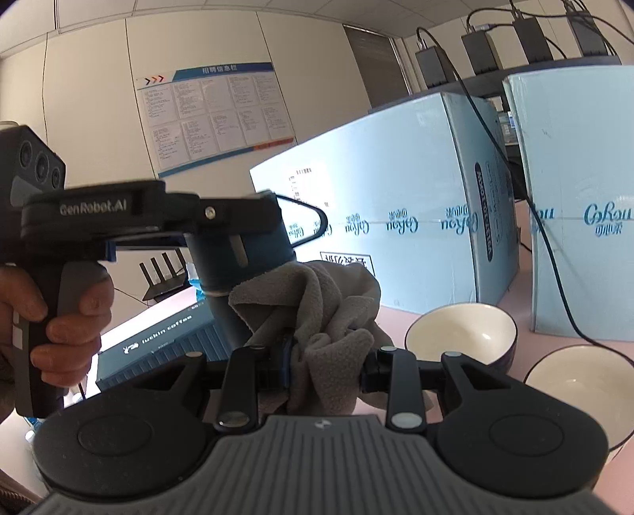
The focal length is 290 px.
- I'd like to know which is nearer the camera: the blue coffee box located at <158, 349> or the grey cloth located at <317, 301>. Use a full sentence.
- In the depth comparison of the blue coffee box located at <158, 349> and the grey cloth located at <317, 301>, the closer one is the grey cloth.
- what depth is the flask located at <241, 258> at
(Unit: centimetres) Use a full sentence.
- The distance between the lens and the flask located at <241, 258> is 14.7 cm.
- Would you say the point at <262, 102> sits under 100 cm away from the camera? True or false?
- false
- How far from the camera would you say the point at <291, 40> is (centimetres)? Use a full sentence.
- The z-distance from the camera to the point at <291, 40> is 214.2 cm.
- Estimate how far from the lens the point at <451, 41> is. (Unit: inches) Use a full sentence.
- The distance from the camera to the point at <451, 41> is 109.2 in.
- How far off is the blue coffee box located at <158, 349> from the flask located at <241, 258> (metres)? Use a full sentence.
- The distance separating the flask located at <241, 258> and the blue coffee box located at <158, 349> is roughly 0.240 m.
